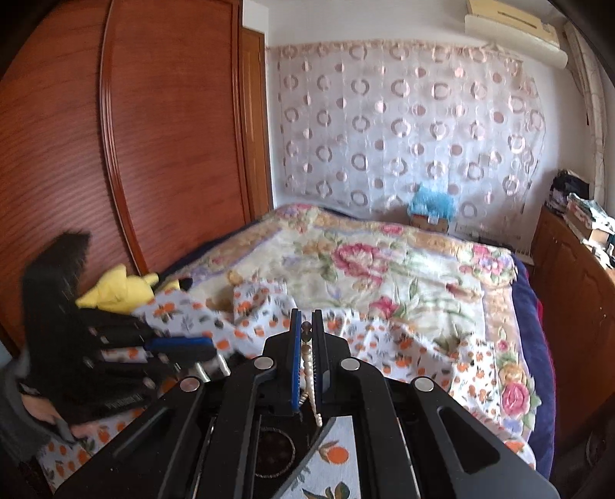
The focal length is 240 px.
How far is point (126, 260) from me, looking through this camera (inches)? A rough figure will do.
30 inches.
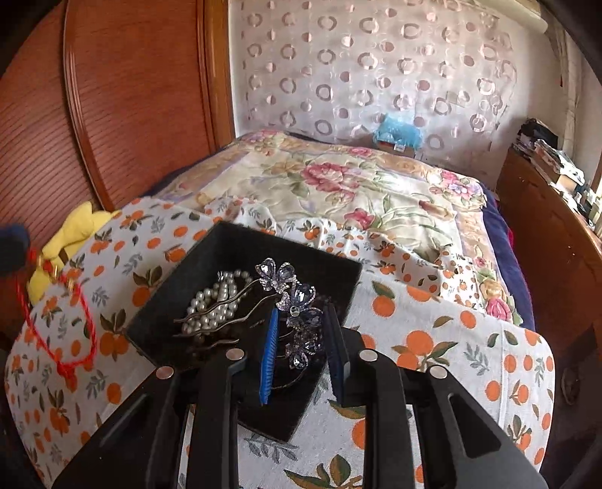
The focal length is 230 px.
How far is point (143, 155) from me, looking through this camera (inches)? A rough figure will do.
29 inches.
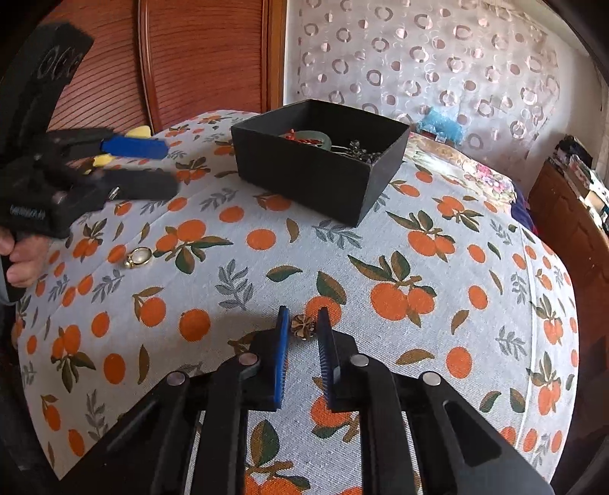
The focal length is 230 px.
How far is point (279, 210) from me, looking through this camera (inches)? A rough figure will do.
7 inches.
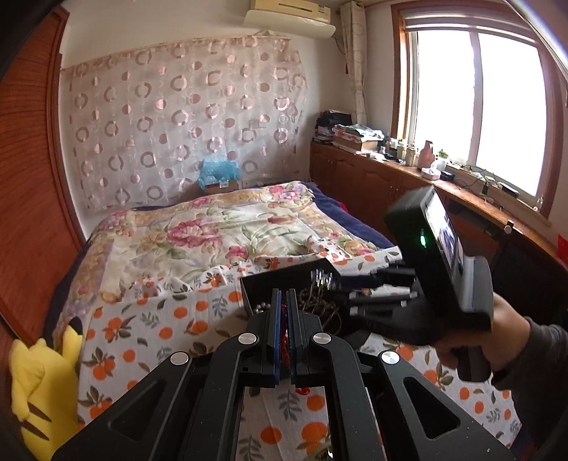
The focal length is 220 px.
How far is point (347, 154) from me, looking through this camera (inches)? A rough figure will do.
67 inches.
